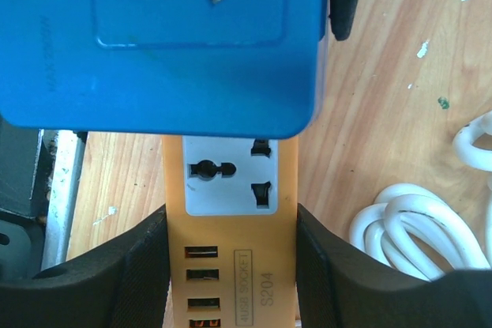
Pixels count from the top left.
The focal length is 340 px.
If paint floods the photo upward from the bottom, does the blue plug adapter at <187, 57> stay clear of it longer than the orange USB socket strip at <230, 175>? yes
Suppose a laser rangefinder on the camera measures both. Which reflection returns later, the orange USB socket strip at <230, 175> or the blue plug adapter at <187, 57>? the orange USB socket strip
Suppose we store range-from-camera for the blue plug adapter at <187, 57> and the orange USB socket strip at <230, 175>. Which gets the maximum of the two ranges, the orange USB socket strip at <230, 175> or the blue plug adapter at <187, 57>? the orange USB socket strip
